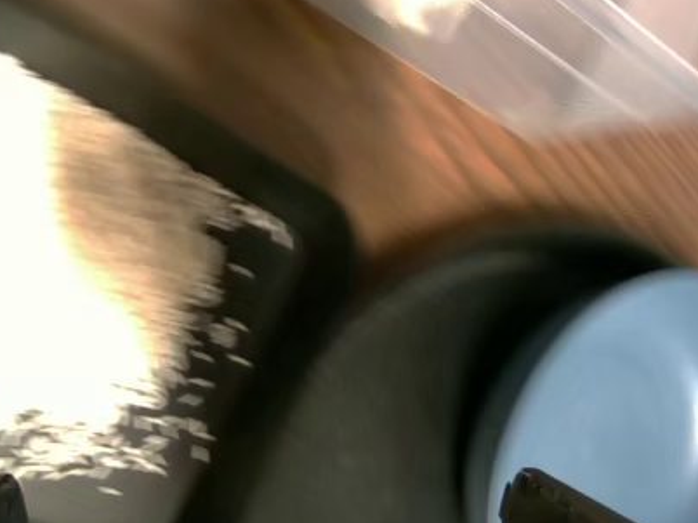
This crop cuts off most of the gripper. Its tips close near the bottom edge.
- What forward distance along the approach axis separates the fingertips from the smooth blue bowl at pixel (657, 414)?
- 19.7 centimetres
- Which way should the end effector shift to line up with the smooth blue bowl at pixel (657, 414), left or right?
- right
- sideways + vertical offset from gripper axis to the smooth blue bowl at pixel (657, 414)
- right by 23.0 centimetres, down by 13.3 centimetres
